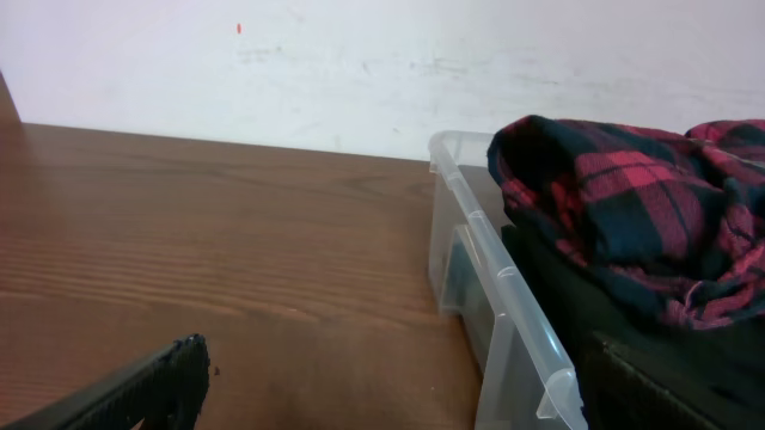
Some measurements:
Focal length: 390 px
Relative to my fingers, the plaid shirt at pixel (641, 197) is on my right.
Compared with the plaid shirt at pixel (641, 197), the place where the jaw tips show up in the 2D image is lower.
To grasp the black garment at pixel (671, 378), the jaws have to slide right.
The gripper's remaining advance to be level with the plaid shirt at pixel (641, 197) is 10.4 centimetres.
